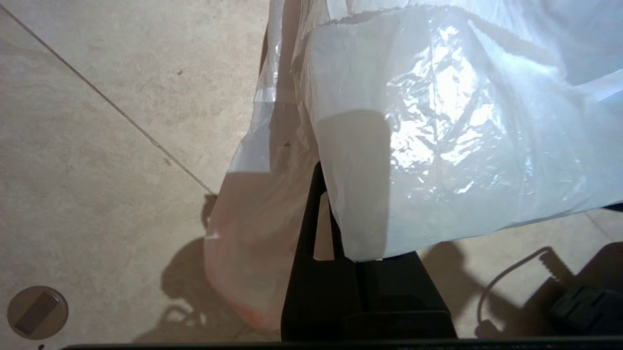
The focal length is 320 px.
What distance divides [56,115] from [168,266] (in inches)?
7.90

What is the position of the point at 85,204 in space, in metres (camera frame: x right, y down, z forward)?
(-0.244, 0.028, 0.345)

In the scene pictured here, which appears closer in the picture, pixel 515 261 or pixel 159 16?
pixel 159 16

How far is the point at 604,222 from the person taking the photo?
1.382 ft

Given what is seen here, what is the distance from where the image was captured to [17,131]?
336 millimetres

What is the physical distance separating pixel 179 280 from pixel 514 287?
0.416 meters

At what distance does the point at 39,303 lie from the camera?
0.334 meters

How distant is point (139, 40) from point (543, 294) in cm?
58.2

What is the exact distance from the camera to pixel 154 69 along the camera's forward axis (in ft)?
1.150

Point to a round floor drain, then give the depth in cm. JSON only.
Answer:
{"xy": [36, 312], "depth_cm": 33.4}

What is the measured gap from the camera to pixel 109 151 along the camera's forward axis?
1.143ft

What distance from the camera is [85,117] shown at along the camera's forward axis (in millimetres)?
344

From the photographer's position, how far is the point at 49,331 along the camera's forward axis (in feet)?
1.106

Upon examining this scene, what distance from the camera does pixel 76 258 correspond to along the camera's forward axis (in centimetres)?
34.3

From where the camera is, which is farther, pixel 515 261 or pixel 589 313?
pixel 515 261

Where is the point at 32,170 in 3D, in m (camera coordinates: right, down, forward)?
(-0.292, -0.008, 0.337)

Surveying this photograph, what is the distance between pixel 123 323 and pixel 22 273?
0.373 ft
